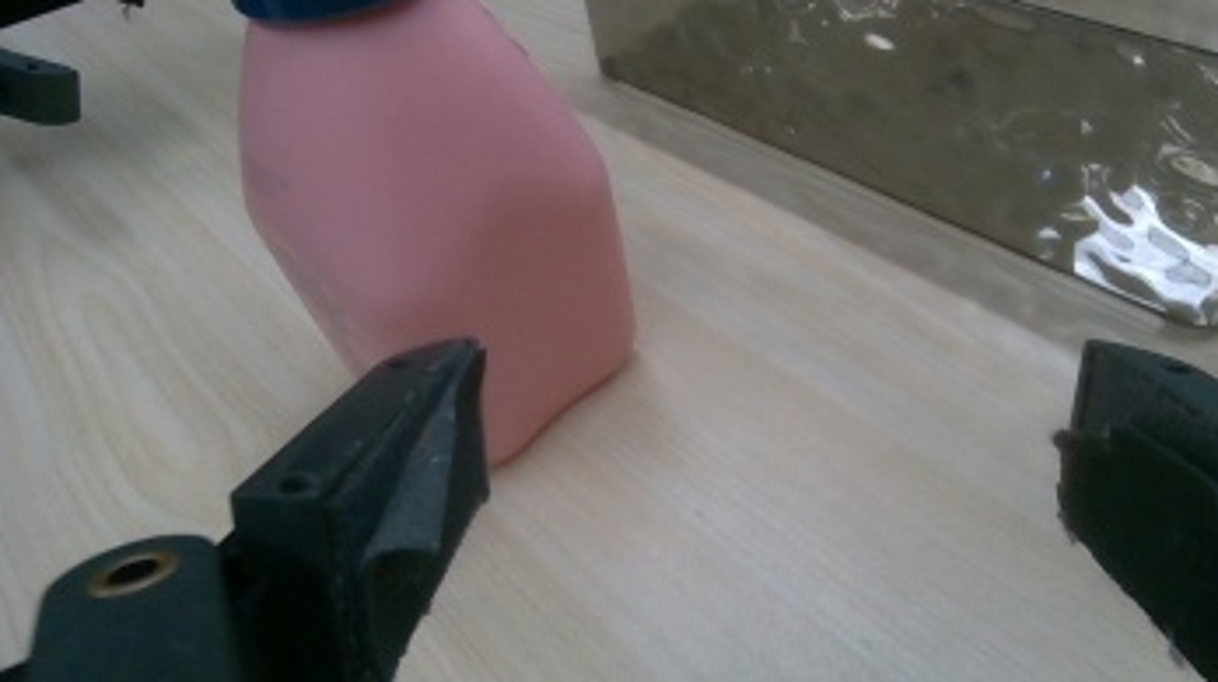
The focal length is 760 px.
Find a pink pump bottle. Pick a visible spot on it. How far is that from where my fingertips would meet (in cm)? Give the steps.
Where the fingertips would meet: at (762, 369), depth ~ 11.2 cm
Pink pump bottle: at (428, 183), depth ~ 14.3 cm
Forward = object depth - fingertip depth = 14.3 - 11.2 = 3.1 cm
Right of the fingertips ~ -6.0 cm
Down from the fingertips ~ -3.3 cm
Total distance = sqrt(forward**2 + right**2 + down**2) = sqrt(3.1**2 + (-6.0)**2 + (-3.3)**2) = 7.5 cm
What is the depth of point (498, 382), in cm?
17.8
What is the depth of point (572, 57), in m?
0.345
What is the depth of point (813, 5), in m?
0.227
